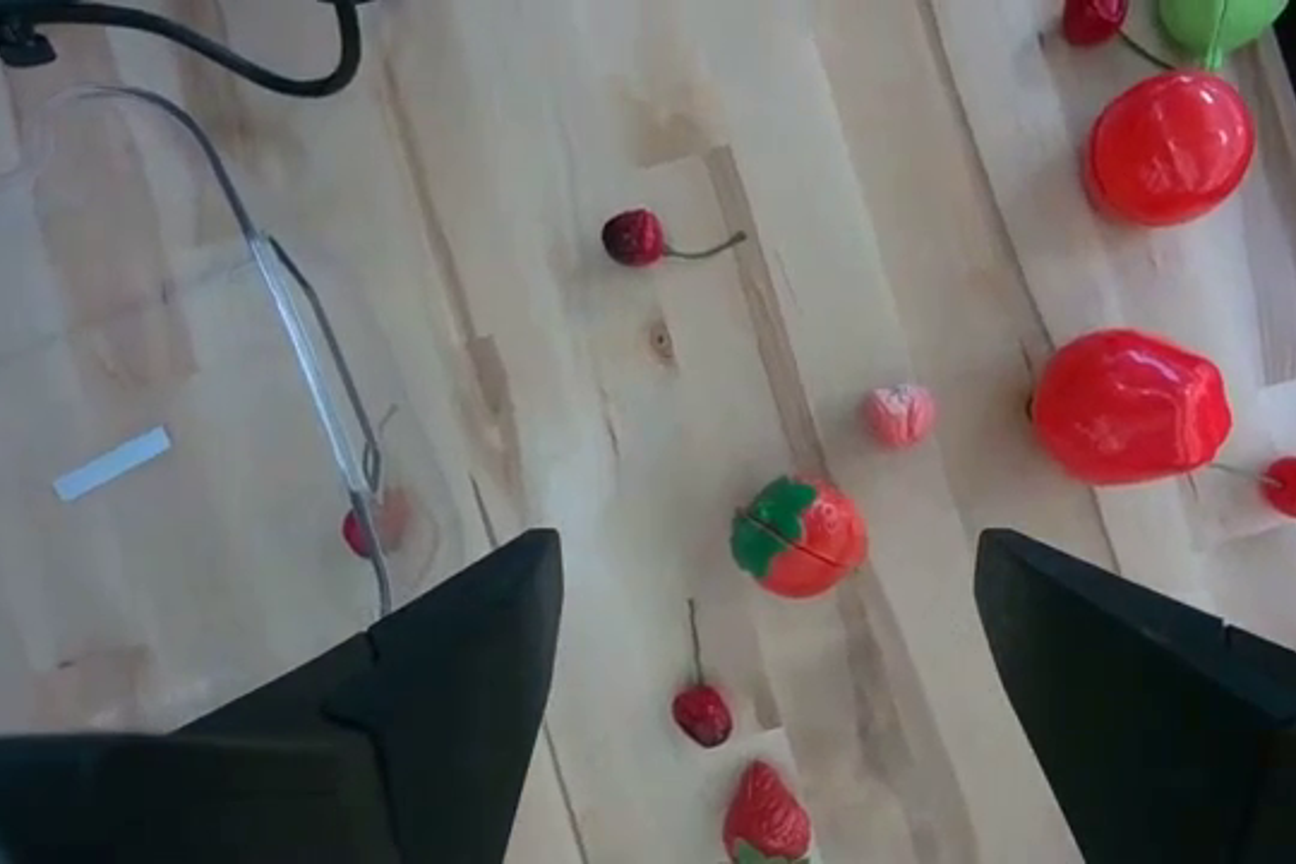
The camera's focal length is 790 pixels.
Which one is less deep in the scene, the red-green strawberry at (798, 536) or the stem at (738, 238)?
the red-green strawberry
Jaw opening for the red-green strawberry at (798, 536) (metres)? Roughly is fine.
About 0.04 metres.
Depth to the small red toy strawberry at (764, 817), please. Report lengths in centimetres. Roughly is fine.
Roughly 28 centimetres.
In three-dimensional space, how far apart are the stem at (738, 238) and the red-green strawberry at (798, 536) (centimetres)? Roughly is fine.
Estimated: 12 centimetres.
